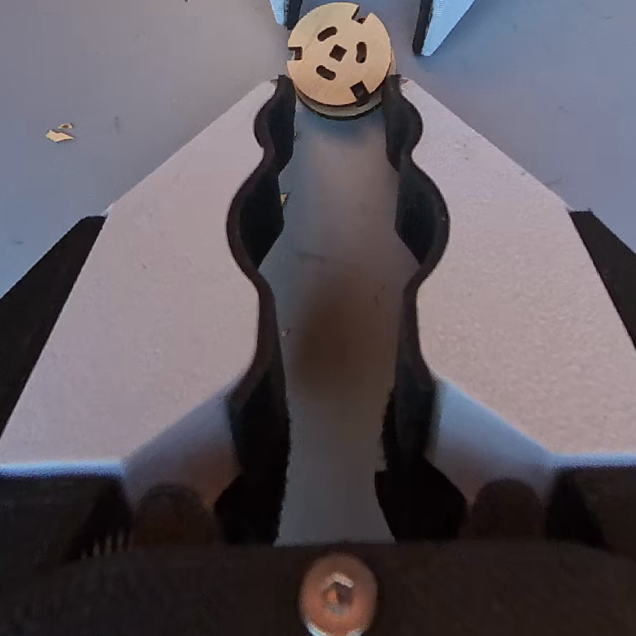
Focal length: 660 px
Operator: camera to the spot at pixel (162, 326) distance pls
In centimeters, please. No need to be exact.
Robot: about 8 cm
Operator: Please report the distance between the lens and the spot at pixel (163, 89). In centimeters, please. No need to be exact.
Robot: about 16 cm
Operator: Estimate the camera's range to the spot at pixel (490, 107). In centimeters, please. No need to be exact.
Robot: about 15 cm
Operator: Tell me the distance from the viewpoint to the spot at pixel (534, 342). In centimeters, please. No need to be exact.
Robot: about 8 cm
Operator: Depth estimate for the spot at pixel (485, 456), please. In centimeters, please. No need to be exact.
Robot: about 7 cm
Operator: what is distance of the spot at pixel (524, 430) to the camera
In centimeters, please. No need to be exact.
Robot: about 7 cm
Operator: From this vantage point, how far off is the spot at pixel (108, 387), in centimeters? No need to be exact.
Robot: about 8 cm
